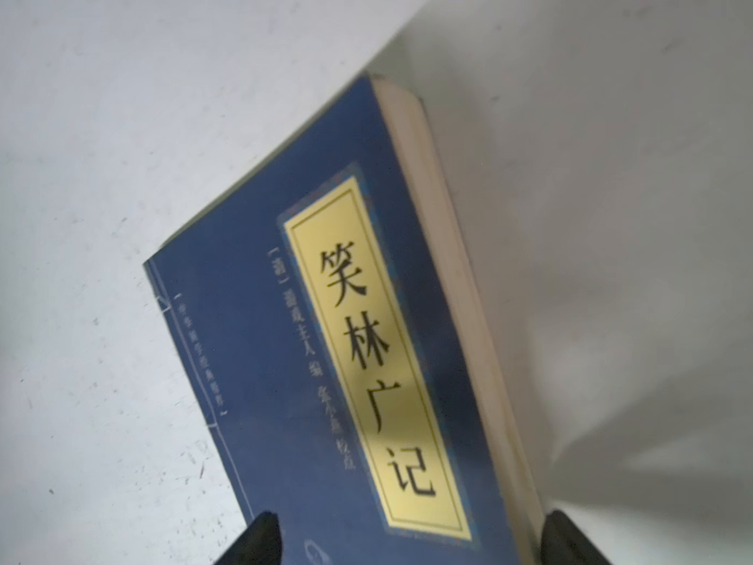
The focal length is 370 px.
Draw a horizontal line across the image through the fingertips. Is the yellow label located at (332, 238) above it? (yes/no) Yes.
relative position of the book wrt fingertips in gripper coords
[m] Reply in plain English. Head 0.026 meters to the left, 0.049 meters up and 0.034 meters forward.
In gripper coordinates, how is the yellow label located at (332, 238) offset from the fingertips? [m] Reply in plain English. Using the gripper's own axes, the move from the fingertips to the yellow label located at (332, 238) is 0.019 meters to the left, 0.062 meters up and 0.032 meters forward.
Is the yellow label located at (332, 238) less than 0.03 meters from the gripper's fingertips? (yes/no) No.
